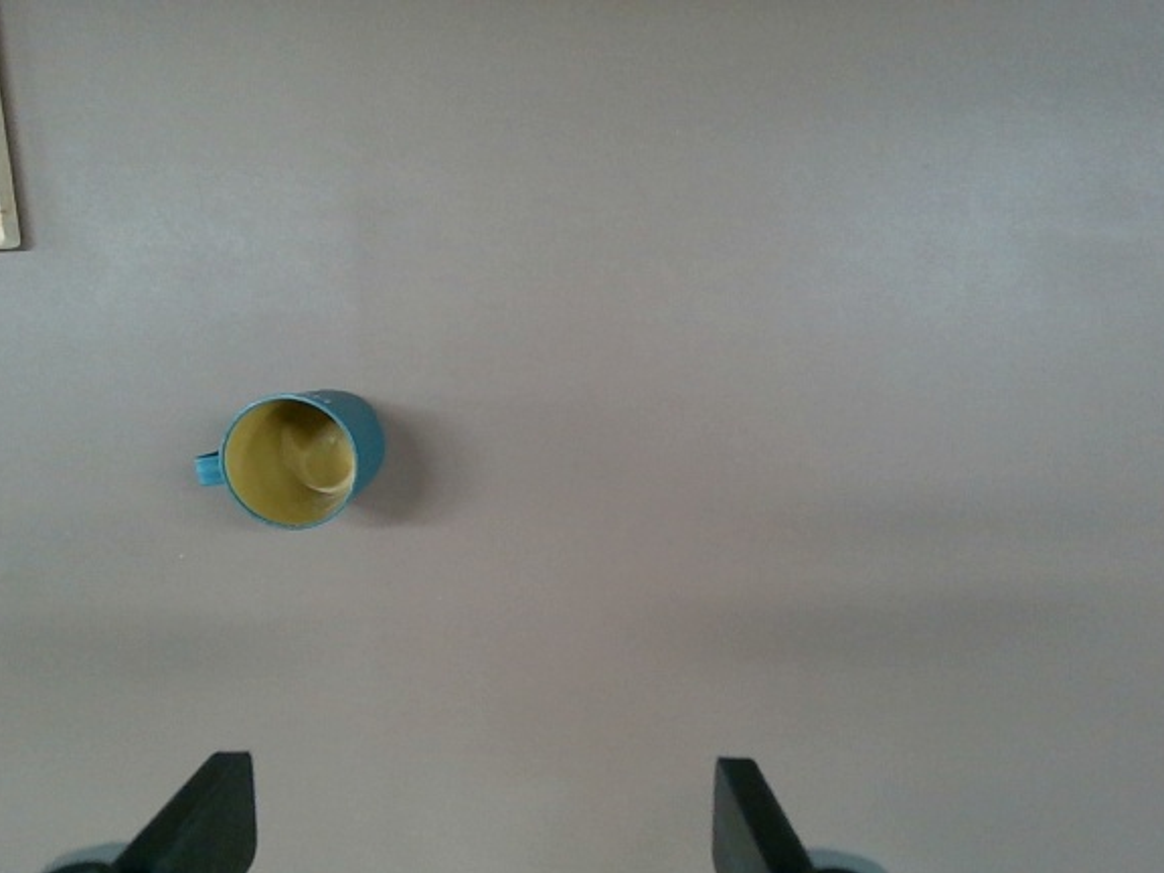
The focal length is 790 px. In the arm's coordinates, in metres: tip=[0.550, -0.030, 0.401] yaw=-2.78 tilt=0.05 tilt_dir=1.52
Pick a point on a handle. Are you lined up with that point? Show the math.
Handle: at (207, 464)
Where the gripper would land: (533, 482)
Gap right in the image ≈ -0.197 m
Gap up in the image ≈ 0.027 m
Image right, in the arm's axes = (cos(yaw), sin(yaw)) = (cos(-2.78), sin(-2.78)) = (-0.935, -0.354)
Image up, in the arm's axes = (-sin(yaw), cos(yaw)) = (0.354, -0.935)
Move = gap right × image right + gap up × image up = -0.197 × (-0.935, -0.354) + 0.027 × (0.354, -0.935) = (0.194, 0.044) m
Target = tip + move = (0.550, -0.030) + (0.194, 0.044) = (0.744, 0.014) m
Length of the move = √(0.194² + 0.044²) = 0.199 m
Lined up (within 0.02 m)? 0.199 ≥ 0.02, so no
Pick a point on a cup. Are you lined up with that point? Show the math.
Cup: at (302, 454)
Where the gripper would land: (533, 482)
Gap right in the image ≈ -0.165 m
Gap up in the image ≈ 0.023 m
Image right, in the arm's axes = (cos(yaw), sin(yaw)) = (cos(-2.78), sin(-2.78)) = (-0.935, -0.354)
Image up, in the arm's axes = (-sin(yaw), cos(yaw)) = (0.354, -0.935)
Move = gap right × image right + gap up × image up = -0.165 × (-0.935, -0.354) + 0.023 × (0.354, -0.935) = (0.162, 0.037) m
Target = tip + move = (0.550, -0.030) + (0.162, 0.037) = (0.712, 0.007) m
Length of the move = √(0.162² + 0.037²) = 0.166 m
Lined up (within 0.02 m)? 0.166 ≥ 0.02, so no
